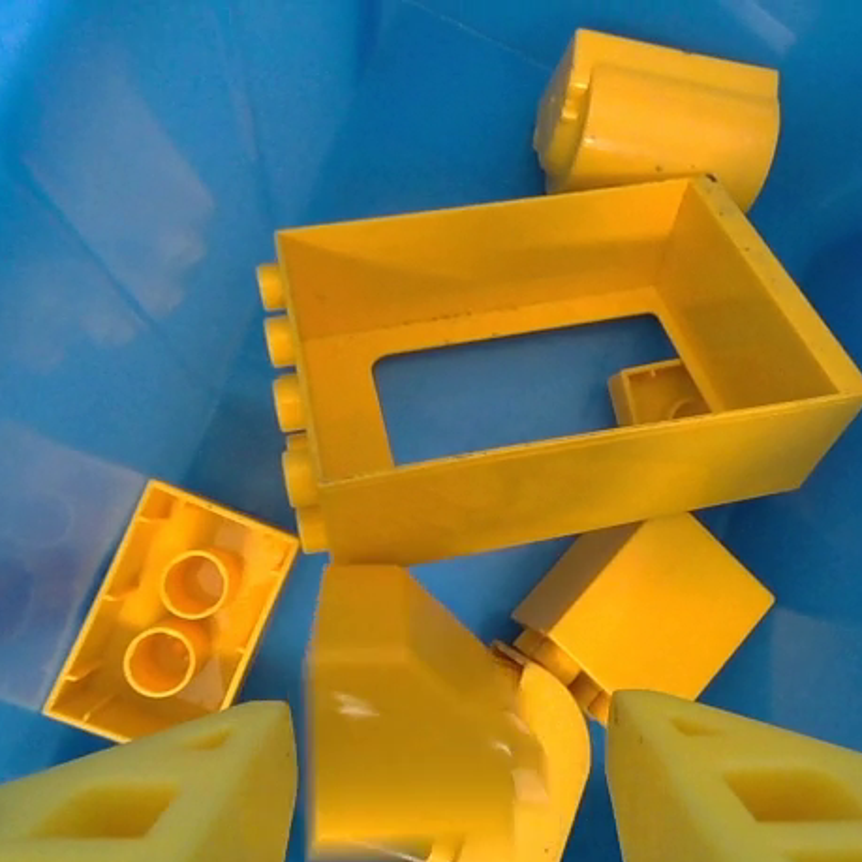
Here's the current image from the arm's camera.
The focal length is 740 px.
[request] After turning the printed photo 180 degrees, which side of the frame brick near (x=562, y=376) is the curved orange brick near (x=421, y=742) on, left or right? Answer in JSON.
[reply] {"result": "right"}
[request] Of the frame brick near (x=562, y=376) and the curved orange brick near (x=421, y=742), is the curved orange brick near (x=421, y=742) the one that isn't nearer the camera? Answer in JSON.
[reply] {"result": "no"}
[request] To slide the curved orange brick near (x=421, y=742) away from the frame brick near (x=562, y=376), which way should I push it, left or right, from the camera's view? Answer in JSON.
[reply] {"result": "left"}
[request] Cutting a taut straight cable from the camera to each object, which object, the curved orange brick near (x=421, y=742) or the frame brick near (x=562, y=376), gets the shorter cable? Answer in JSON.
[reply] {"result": "the curved orange brick"}
